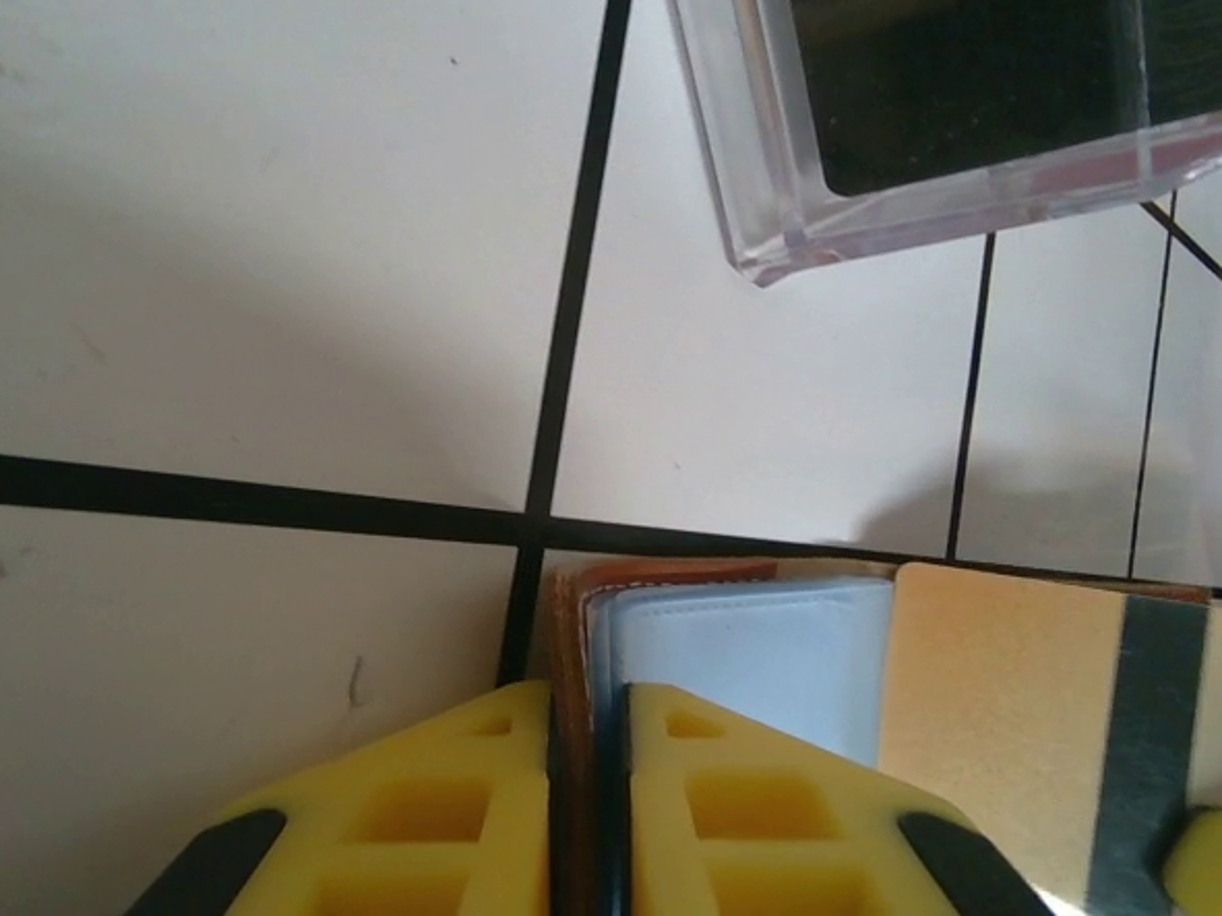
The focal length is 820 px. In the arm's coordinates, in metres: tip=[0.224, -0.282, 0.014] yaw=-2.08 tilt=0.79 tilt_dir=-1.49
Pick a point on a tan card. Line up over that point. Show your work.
Tan card: at (997, 689)
Where the gripper would land: (591, 722)
Offset right in the picture ≈ 0.073 m
Offset up in the picture ≈ -0.010 m (as if seen from straight overhead; perspective puts the point's pixel above the landing spot)
Picture right, in the arm's axes = (cos(yaw), sin(yaw)) = (cos(-2.08), sin(-2.08)) = (-0.487, -0.873)
Picture up, in the arm's axes = (-sin(yaw), cos(yaw)) = (0.873, -0.487)
Move = offset right × picture right + offset up × picture up = 0.073 × (-0.487, -0.873) + (-0.010) × (0.873, -0.487) = (-0.044, -0.059) m
Target = tip + move = (0.224, -0.282) + (-0.044, -0.059) = (0.180, -0.341) m
Length of the move = √((-0.044)² + (-0.059)²) = 0.074 m
Already lined up (within 0.02 m)? 0.074 ≥ 0.02, so no
